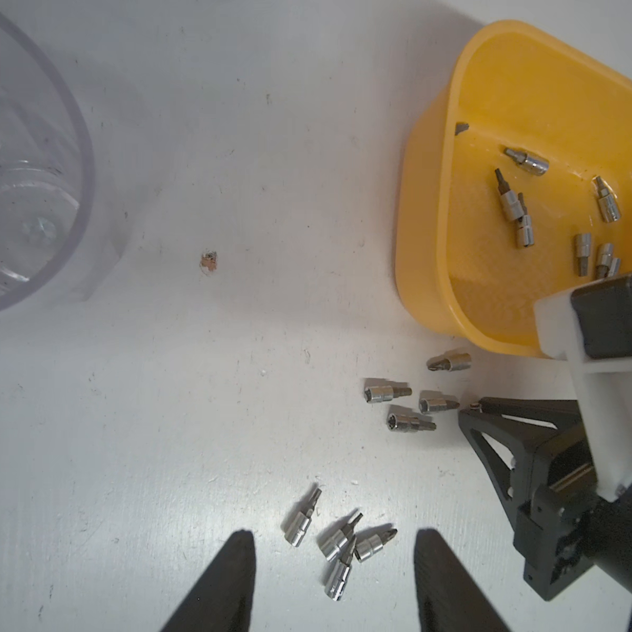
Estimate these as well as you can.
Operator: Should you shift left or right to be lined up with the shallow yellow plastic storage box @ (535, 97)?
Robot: right
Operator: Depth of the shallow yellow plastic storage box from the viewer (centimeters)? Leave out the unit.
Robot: 22.8
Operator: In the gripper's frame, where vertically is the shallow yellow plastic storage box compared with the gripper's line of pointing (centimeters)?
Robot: 10.9 up
